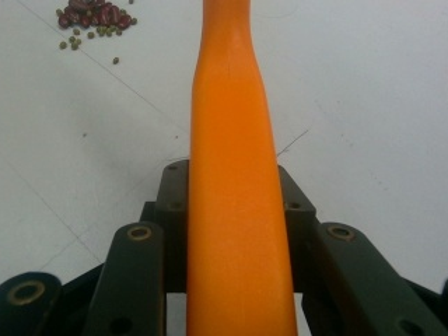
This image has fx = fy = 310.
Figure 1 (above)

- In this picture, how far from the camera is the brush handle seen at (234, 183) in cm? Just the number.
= 7.8
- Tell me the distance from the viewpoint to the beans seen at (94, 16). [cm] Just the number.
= 23.6
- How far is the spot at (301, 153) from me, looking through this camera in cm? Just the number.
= 20.7
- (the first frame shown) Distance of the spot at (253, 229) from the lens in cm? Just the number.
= 7.3
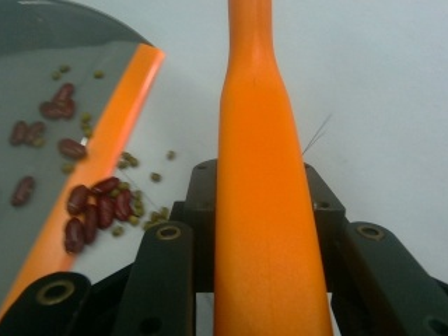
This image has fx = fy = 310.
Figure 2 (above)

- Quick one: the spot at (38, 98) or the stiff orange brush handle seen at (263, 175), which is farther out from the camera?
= spot at (38, 98)
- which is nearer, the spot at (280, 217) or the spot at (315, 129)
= spot at (280, 217)
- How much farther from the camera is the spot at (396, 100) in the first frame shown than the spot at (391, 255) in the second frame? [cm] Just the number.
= 18.0
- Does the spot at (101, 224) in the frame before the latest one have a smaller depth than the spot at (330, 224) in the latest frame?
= No.
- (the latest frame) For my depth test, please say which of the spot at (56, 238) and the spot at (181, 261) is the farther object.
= spot at (56, 238)
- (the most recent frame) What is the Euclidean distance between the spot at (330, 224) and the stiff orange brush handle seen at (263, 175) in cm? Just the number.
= 2.2
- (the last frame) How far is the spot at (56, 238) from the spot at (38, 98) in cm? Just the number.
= 9.5
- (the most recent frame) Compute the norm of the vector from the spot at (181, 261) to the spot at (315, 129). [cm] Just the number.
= 13.3
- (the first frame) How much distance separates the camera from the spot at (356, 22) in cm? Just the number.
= 28.3
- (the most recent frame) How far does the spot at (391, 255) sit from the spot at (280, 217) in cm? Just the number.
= 2.4
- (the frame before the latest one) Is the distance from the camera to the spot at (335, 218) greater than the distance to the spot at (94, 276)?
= Yes.
